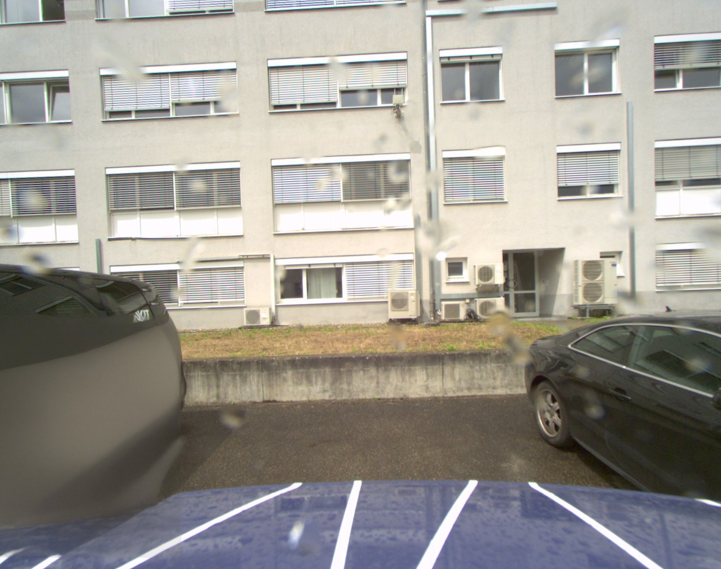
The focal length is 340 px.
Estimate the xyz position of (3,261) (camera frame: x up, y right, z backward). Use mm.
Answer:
(709, -11243, -10753)

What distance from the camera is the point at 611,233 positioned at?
1039 centimetres

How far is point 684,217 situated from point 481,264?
20.4ft

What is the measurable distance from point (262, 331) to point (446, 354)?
605 centimetres

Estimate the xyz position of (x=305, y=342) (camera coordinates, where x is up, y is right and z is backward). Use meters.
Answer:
(-1.38, -1.31, -7.99)

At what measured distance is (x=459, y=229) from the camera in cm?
1043

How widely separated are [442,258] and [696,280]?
299 inches

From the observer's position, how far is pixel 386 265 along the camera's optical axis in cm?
1049

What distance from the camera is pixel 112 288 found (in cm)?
1074

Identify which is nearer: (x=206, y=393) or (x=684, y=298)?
(x=206, y=393)

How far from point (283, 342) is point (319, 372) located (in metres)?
3.50

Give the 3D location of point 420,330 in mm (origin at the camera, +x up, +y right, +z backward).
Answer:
(-1341, 1702, -9714)

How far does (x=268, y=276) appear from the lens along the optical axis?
34.6ft

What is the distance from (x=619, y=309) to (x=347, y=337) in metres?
8.30

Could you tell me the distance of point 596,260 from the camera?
10.3 m

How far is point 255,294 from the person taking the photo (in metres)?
10.6

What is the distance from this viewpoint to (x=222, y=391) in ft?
16.3

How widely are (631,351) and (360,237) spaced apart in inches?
333

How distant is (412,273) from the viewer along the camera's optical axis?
10551mm

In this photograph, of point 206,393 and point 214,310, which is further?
point 214,310

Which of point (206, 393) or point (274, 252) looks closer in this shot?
point (206, 393)
